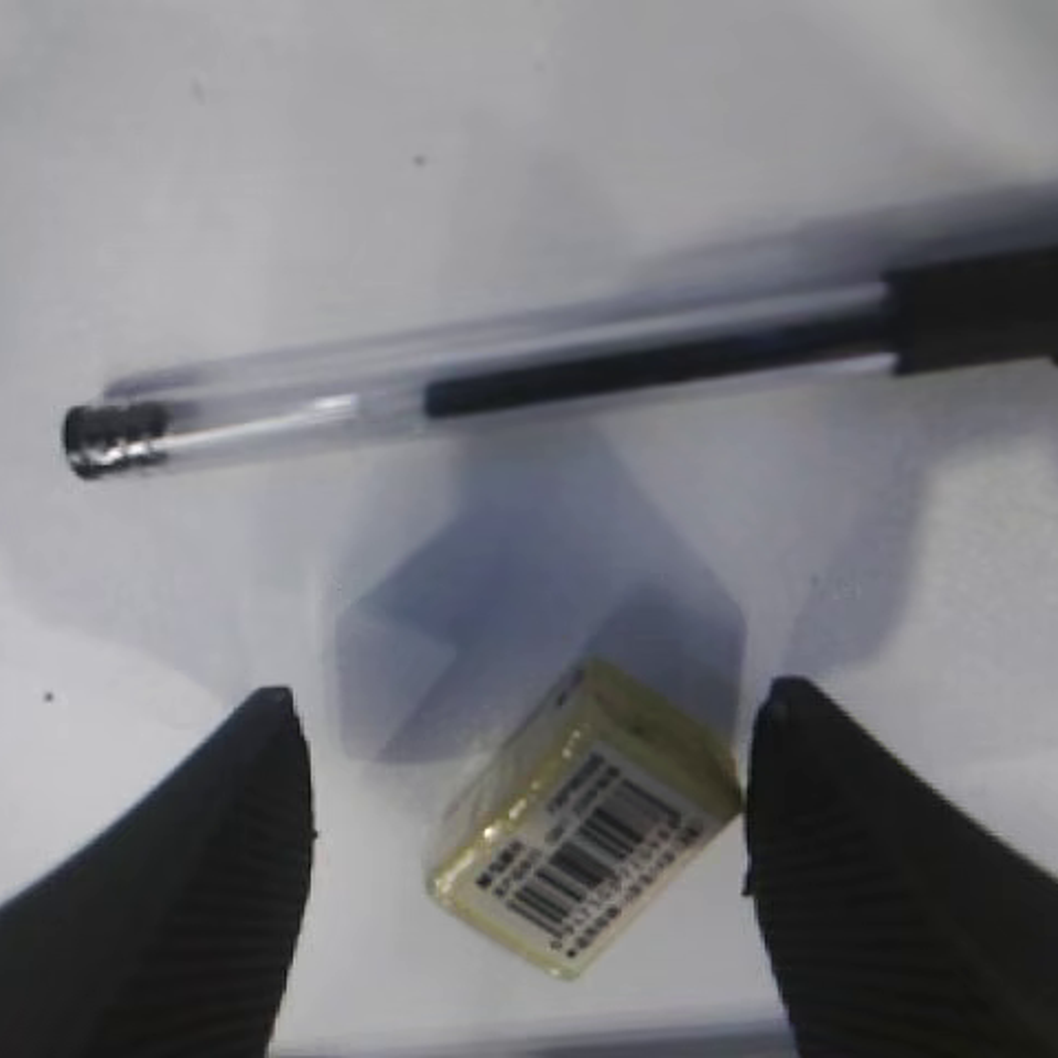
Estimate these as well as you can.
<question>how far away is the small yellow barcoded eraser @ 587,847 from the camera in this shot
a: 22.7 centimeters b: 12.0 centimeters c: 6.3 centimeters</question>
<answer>b</answer>
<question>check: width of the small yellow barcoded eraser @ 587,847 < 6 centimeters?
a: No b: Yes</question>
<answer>b</answer>
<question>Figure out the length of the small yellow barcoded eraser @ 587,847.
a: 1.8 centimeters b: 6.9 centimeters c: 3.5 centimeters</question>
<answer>c</answer>
